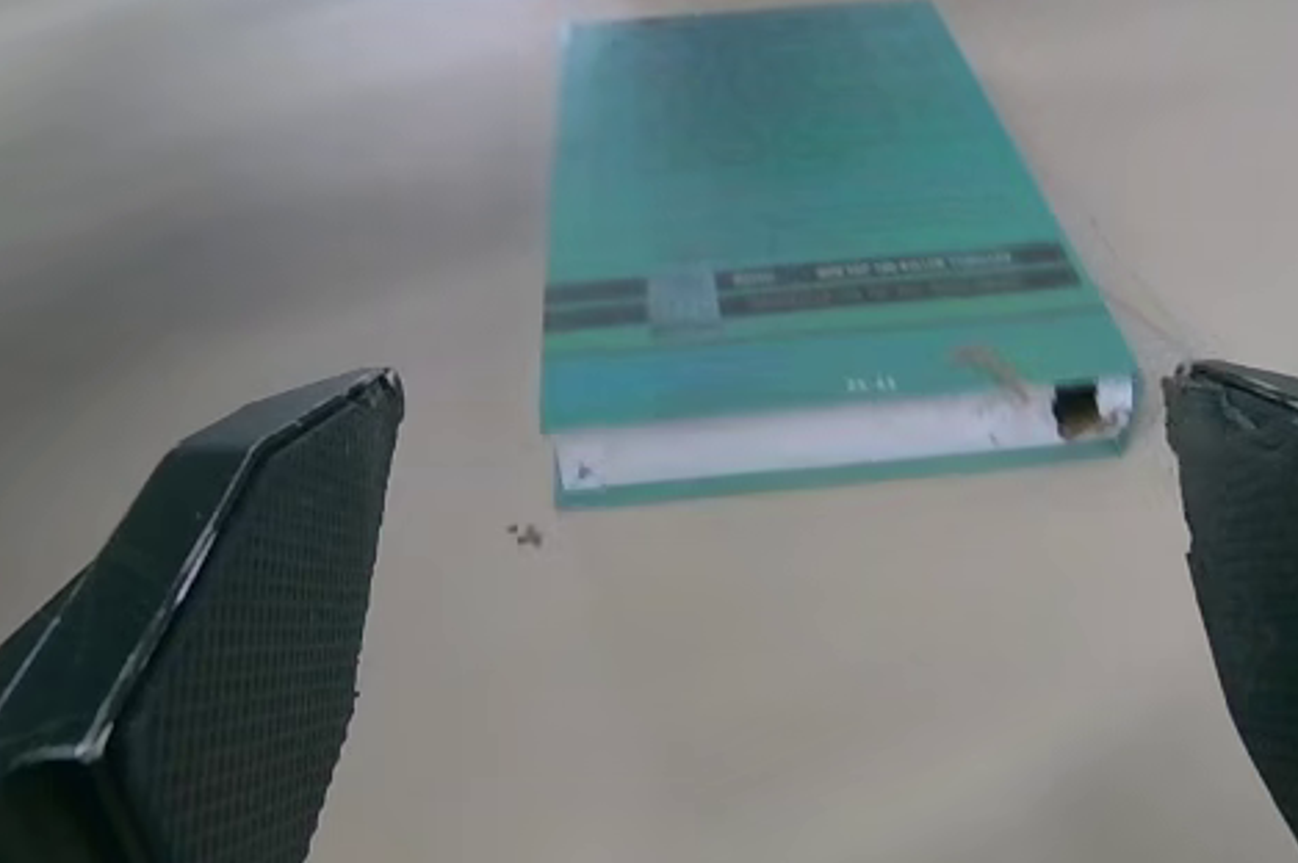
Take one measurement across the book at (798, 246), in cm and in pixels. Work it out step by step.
True size ≈ 16.8 cm
Opposite edges: (549, 269), (1056, 223)
Size in the image = √((1056 - 549)² + (269 - 223)²) = 509 px
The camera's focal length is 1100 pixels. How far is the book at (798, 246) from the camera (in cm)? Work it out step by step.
Depth = focal length × true size / size in the image = 1100 × 16.8 / 509 = 36.3 cm
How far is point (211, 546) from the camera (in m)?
0.067
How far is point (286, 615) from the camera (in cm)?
7.5
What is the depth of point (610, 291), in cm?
34.1
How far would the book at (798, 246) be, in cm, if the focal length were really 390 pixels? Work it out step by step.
Depth = focal length × true size / size in the image = 390 × 16.8 / 509 = 12.9 cm
